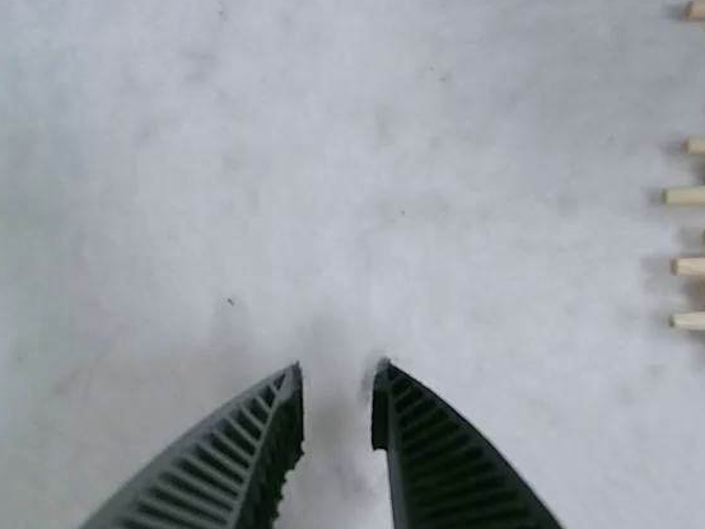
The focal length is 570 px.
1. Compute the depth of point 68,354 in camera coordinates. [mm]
150 mm
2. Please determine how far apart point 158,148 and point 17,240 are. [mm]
47 mm
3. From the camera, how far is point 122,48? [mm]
165 mm
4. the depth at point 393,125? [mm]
153 mm
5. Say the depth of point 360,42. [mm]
158 mm
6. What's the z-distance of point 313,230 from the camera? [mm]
150 mm
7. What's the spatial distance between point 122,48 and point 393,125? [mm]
82 mm
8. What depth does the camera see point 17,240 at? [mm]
157 mm
